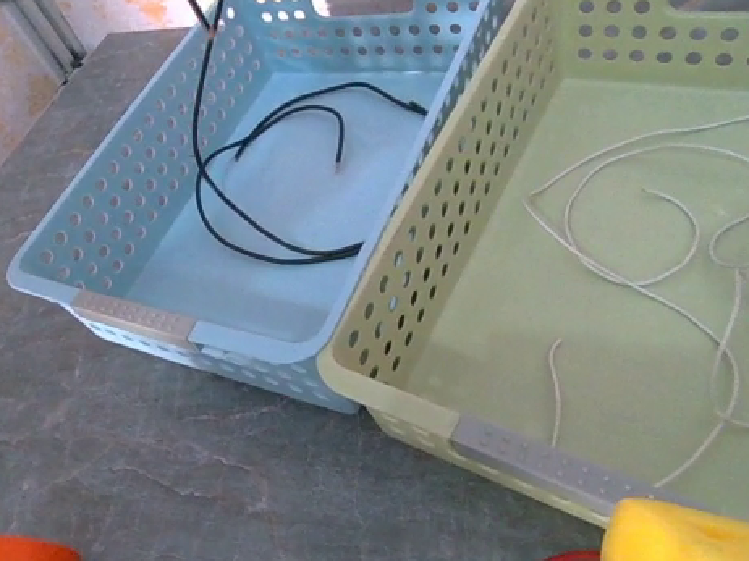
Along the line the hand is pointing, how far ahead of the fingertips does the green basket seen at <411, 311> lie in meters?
0.208 m more.

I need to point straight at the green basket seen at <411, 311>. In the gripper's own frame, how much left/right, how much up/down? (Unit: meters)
It's 0.061 m to the right and 0.073 m down.

